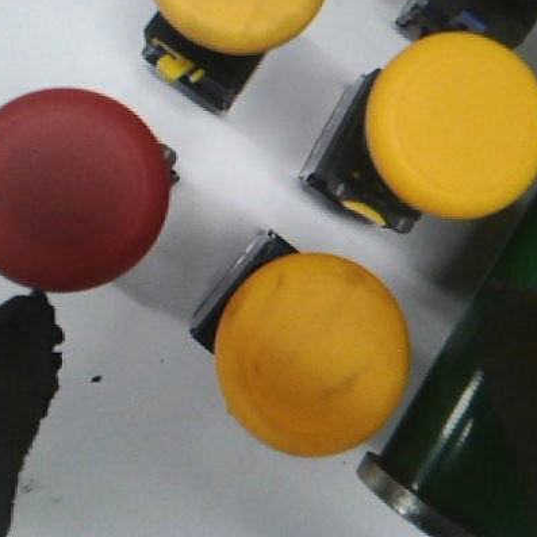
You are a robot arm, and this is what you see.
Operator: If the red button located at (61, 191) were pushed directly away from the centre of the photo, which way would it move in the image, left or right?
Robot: Left
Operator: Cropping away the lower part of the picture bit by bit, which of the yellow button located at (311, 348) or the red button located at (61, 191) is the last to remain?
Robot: The red button
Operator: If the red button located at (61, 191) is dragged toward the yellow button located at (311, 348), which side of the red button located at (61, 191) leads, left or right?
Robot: Right
